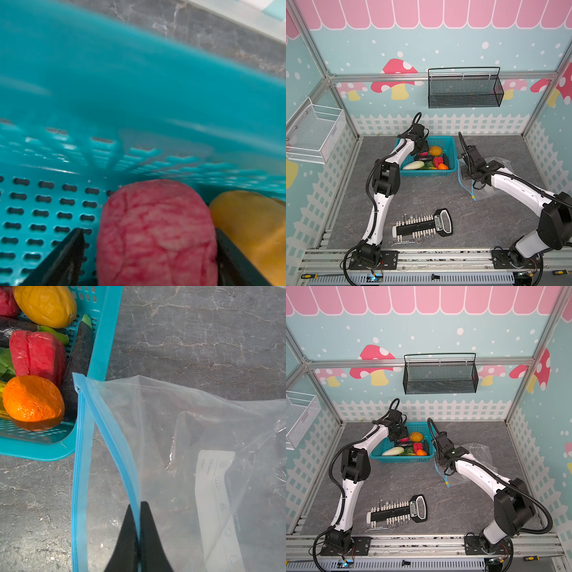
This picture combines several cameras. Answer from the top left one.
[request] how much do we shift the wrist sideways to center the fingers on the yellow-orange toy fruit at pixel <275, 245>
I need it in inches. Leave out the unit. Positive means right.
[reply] +2.8
